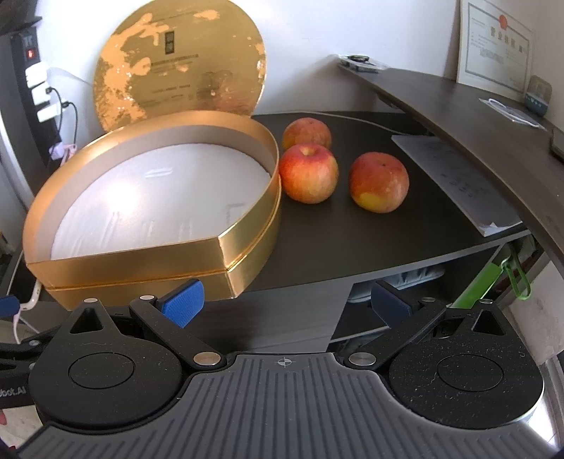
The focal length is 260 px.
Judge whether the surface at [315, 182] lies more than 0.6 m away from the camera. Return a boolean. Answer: False
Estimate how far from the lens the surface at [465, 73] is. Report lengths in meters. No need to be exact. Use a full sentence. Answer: The depth of the surface at [465, 73] is 0.52 m.
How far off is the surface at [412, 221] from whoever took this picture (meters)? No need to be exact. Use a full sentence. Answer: The range from the camera to the surface at [412, 221] is 0.33 m.
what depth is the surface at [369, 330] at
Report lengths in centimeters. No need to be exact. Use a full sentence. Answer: The camera sees the surface at [369, 330] at a depth of 48 cm.
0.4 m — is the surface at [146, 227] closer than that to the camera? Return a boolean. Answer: True
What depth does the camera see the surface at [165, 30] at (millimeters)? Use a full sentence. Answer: In this image, the depth of the surface at [165, 30] is roughly 358 mm.
